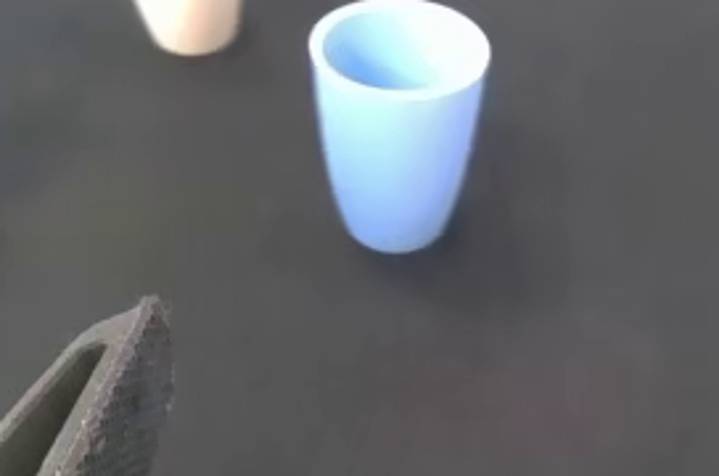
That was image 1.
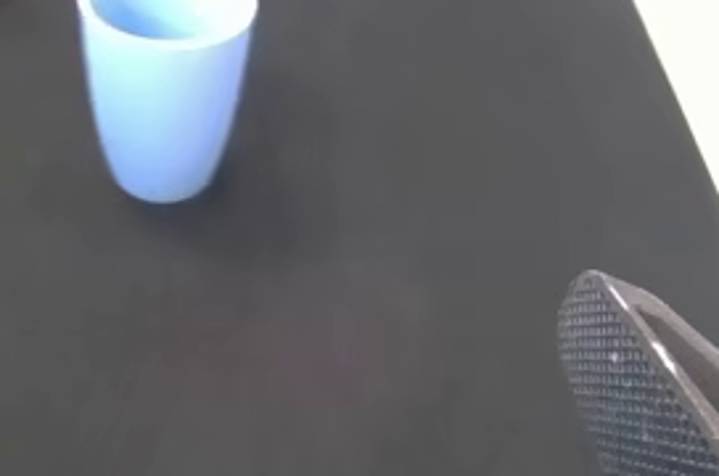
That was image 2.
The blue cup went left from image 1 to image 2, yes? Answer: Yes
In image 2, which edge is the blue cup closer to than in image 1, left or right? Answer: Left
